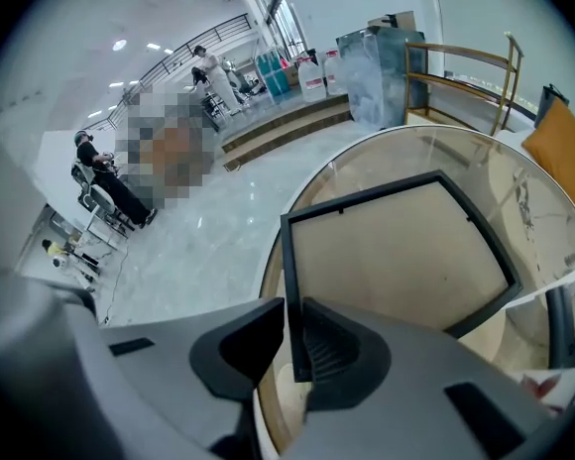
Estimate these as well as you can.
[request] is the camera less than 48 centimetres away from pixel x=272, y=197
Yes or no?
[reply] No.
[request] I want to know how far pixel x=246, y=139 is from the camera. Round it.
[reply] 153 centimetres.
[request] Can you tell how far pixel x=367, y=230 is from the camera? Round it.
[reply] 14 centimetres.
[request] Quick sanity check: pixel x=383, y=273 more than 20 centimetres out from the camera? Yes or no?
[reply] No.
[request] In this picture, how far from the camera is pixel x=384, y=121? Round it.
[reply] 86 centimetres.
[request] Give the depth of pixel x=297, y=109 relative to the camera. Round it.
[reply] 140 centimetres.
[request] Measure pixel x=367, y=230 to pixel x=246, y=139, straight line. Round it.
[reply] 183 centimetres.
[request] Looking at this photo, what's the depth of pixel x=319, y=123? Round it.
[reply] 128 centimetres.
